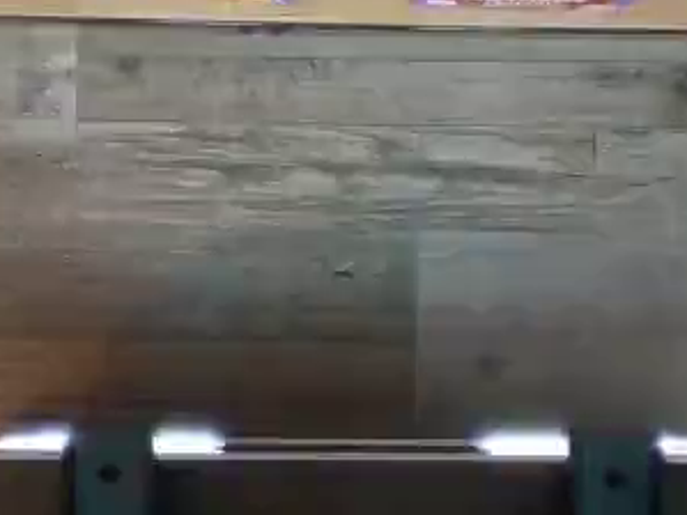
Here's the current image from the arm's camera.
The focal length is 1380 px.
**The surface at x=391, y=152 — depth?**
100.2 cm.

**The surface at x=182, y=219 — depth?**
99.8 cm.

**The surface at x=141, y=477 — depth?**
64.1 cm.

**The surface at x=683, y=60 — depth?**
100.7 cm.

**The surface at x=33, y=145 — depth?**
99.4 cm.

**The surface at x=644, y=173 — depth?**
100.8 cm.

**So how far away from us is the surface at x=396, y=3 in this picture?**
92.7 cm.

